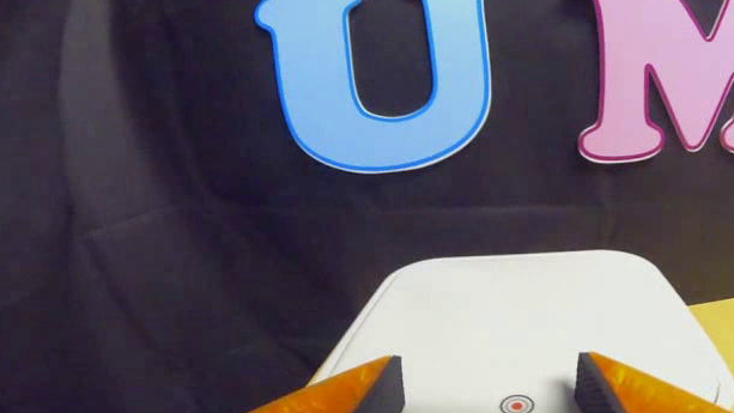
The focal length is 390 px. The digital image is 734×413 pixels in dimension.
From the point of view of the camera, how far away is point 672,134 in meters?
0.372

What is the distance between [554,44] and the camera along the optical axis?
1.270 feet

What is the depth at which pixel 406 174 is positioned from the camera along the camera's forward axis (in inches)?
20.39

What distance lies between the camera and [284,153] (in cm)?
56.2

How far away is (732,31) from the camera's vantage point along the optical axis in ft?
0.898

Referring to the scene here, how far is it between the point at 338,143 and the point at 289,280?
31.2cm

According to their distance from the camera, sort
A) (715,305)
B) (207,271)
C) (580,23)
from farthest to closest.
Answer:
(207,271) > (715,305) > (580,23)

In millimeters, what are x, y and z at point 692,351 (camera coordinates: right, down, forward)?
(159, 91, 130)

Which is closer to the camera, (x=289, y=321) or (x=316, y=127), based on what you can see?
(x=316, y=127)

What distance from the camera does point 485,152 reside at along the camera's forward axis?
472 millimetres

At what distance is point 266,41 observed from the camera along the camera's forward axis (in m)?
0.497

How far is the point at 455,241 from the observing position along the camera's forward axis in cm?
54.4

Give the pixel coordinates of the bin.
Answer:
(520, 377)

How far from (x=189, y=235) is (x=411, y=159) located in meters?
0.474

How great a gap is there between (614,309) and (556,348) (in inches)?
2.14

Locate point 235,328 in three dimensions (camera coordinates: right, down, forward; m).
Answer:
(-0.306, 0.292, 0.770)

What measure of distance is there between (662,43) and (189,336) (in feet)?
3.246

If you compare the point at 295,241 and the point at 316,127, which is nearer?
the point at 316,127
